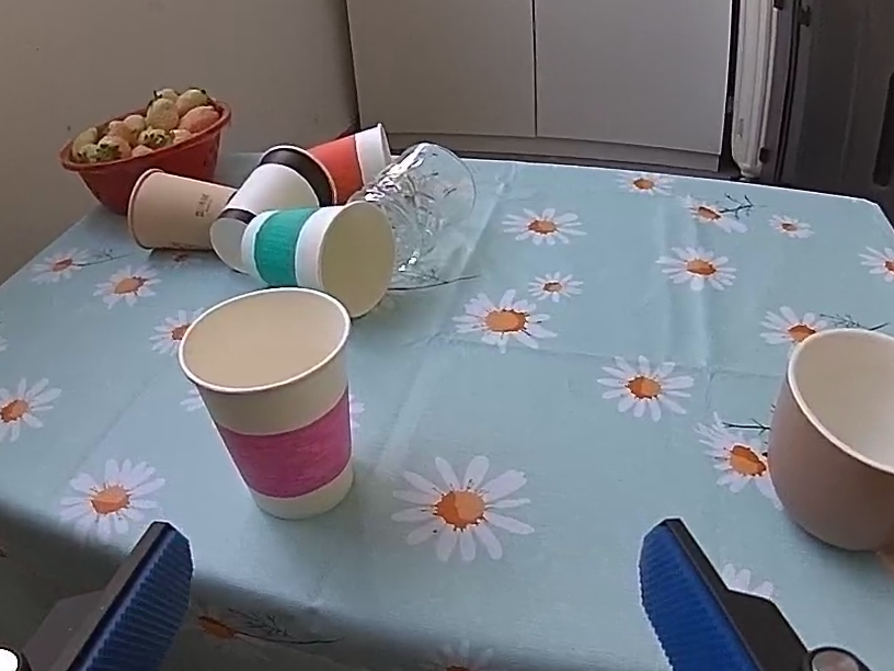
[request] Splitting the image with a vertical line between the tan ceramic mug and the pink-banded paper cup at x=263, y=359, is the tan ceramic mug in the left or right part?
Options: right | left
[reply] right
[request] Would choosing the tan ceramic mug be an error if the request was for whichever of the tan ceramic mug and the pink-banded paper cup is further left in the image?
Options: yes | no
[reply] yes
